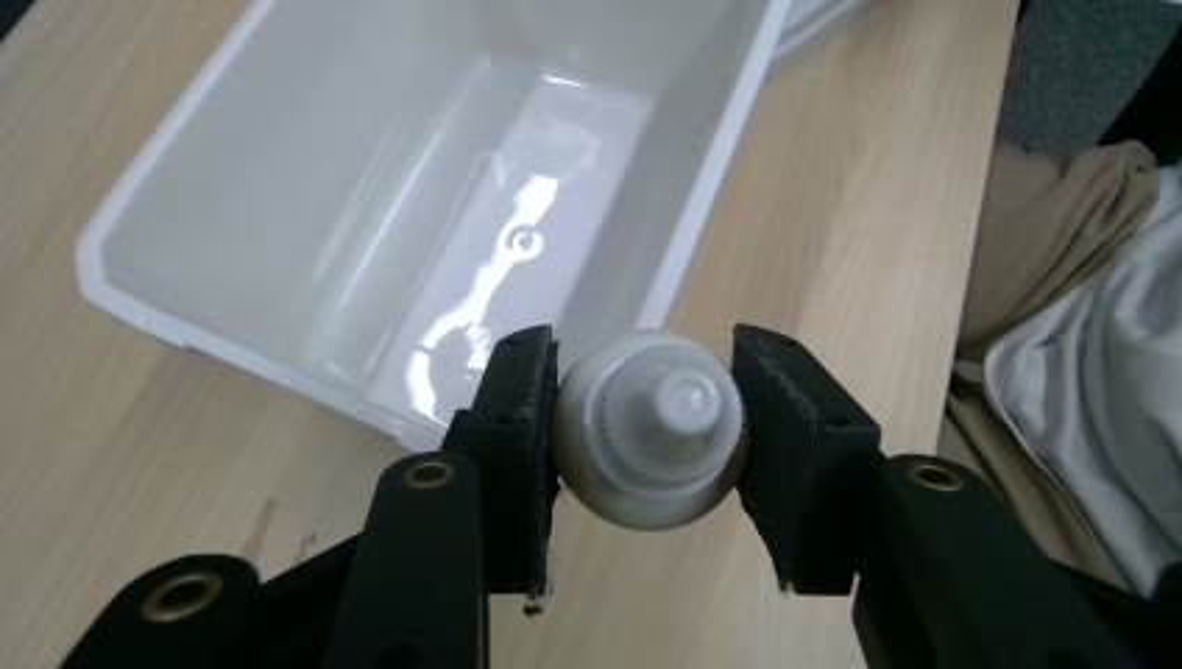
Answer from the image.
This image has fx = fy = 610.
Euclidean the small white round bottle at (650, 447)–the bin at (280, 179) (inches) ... 10
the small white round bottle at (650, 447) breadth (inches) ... 1
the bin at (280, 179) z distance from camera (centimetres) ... 26
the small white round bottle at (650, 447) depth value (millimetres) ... 81
